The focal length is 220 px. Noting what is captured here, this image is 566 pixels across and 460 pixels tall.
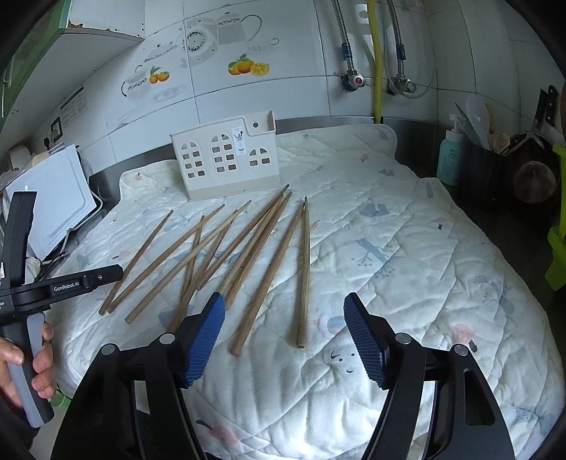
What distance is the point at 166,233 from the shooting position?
312 mm

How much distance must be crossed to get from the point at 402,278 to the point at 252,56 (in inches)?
21.61

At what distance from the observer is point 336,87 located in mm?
423

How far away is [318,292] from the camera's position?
189 millimetres

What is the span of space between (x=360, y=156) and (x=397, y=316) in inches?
17.35

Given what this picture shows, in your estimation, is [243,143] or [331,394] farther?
[243,143]

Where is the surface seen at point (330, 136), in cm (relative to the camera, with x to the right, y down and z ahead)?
(11.3, -24.6, 46.5)

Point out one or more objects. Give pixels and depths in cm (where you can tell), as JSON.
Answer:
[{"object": "holder", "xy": [226, 159], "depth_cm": 36.1}, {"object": "green rack", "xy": [558, 230]}, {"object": "teal bottle", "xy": [451, 155], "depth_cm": 32.9}]

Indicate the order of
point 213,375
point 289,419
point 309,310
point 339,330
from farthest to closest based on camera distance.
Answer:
point 309,310
point 339,330
point 213,375
point 289,419

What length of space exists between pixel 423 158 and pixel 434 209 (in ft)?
1.059

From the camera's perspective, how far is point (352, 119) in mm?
447

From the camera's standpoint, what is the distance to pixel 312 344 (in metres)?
0.147

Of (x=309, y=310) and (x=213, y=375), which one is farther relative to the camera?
(x=309, y=310)

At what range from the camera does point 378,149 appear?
18.79 inches

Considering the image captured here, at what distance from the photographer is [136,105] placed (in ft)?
1.394

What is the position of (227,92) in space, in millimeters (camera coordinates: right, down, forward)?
(-136, -366, 434)

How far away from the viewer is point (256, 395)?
0.118m

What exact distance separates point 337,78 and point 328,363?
1.845 feet
